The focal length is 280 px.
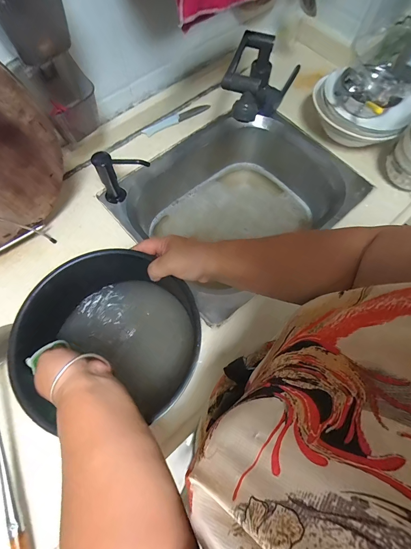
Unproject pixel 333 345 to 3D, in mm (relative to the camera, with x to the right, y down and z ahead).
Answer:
(108, 59, 236)

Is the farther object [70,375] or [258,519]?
[70,375]

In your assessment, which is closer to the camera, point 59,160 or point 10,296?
point 59,160

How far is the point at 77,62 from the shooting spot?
55.4 cm

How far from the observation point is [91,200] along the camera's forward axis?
62.5 cm

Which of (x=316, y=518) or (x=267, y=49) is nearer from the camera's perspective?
(x=316, y=518)

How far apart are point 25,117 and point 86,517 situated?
47.2 cm

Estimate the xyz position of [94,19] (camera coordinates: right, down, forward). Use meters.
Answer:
(-0.203, -0.466, 0.511)

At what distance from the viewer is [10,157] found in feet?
1.377

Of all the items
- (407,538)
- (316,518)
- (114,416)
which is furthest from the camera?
(114,416)

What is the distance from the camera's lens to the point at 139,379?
0.441 metres

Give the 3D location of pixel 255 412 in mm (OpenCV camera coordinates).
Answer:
(42, 116, 234)

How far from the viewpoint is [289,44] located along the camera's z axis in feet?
2.915

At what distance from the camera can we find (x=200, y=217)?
2.544ft

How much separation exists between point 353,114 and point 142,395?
725 mm

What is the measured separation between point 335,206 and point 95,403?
2.130ft

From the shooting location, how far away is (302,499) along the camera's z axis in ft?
0.502

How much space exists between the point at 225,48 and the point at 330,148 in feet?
1.198

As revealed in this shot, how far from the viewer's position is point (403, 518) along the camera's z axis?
0.121 meters

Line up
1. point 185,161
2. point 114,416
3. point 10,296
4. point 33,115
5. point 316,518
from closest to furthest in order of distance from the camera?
point 316,518 < point 114,416 < point 33,115 < point 10,296 < point 185,161

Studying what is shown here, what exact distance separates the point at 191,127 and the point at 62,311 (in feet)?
1.836

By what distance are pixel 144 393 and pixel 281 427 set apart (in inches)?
10.97

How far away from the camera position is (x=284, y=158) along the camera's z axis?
2.524 ft
